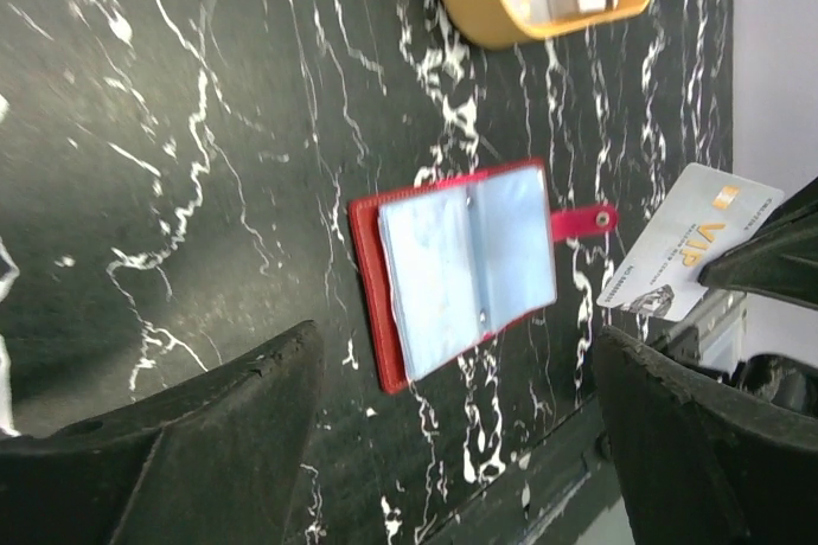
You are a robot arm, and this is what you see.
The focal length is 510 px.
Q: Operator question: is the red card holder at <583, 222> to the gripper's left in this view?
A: no
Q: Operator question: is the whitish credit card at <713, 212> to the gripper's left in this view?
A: no
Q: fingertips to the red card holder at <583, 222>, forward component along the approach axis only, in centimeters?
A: Approx. 18.3 centimeters.
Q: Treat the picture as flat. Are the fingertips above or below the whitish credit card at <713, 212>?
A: Below.
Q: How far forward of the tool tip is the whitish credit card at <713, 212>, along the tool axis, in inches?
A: Approximately 3.4 inches.
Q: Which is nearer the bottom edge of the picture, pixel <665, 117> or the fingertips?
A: The fingertips.
